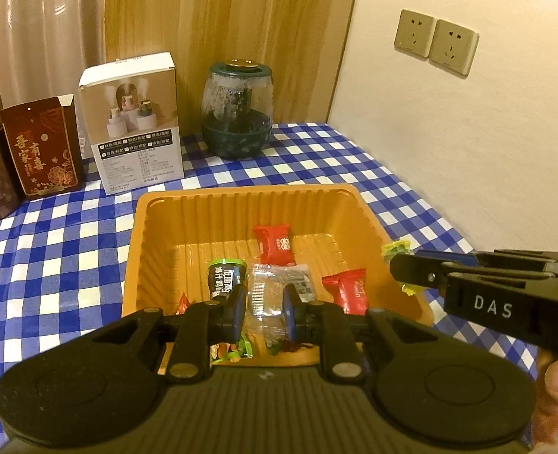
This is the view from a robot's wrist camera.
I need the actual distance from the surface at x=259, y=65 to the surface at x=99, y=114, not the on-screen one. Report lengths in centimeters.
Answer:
26.8 cm
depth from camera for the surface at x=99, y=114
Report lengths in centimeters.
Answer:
28.5 cm
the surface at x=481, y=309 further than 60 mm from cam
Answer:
Yes
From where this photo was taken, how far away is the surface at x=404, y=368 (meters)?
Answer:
0.058 m
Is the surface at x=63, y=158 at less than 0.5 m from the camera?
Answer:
Yes
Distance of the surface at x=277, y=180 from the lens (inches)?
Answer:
17.8 in
